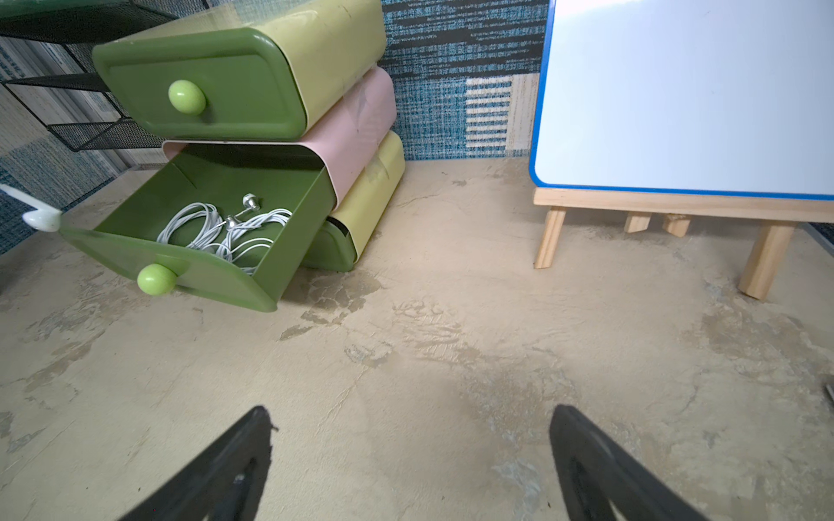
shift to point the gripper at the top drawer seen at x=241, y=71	Left by 13.2 cm, up by 10.7 cm
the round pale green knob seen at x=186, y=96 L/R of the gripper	Left
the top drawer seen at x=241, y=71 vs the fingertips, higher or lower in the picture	Higher
